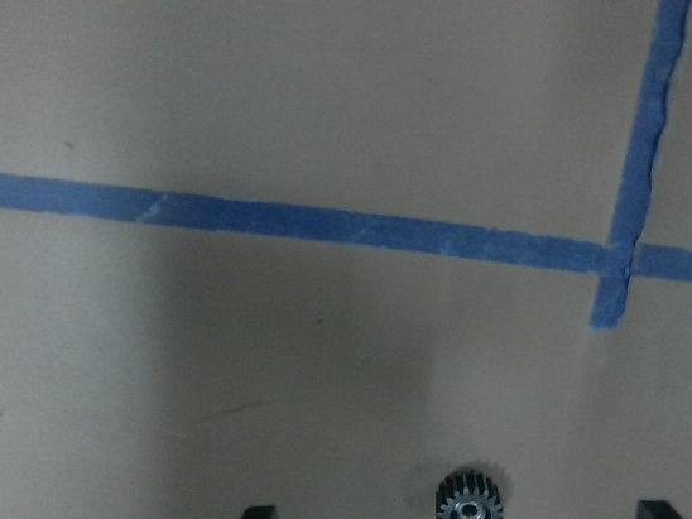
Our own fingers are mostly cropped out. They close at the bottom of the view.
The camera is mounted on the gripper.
Distance from the fingertips to the gear at 471,505: 35 mm.
Distance from the fingertips to the tape crossing at 614,258: 89 mm.
